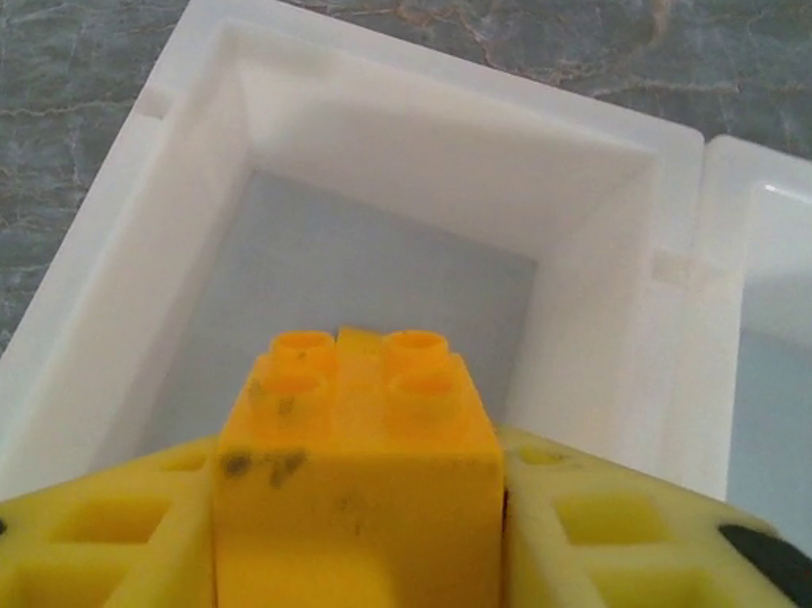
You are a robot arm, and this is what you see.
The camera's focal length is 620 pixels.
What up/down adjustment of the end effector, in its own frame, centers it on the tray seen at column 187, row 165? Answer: It's 0.023 m up.
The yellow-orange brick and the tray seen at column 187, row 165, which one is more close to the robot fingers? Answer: Closest is the yellow-orange brick.
